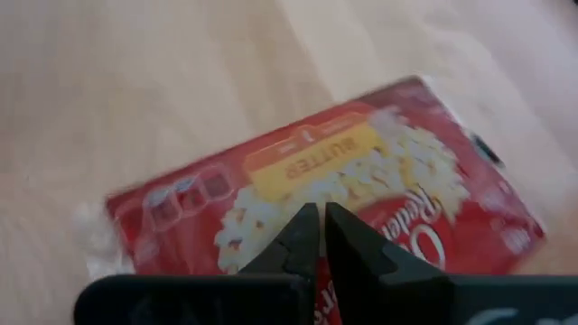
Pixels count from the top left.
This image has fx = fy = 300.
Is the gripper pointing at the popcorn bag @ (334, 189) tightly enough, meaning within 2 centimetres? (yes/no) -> yes
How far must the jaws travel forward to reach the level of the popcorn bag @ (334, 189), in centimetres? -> around 0.8 centimetres
